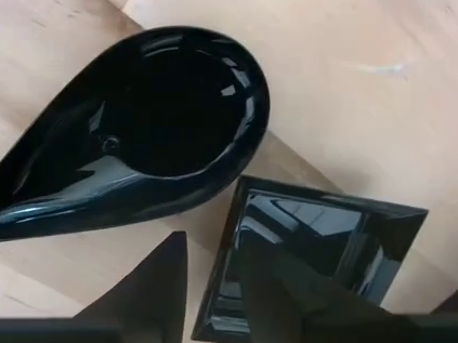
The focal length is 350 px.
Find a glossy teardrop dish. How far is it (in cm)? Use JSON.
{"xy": [132, 150], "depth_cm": 9.3}
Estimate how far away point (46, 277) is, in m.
0.126
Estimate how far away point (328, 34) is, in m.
0.101
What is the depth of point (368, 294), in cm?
11.1
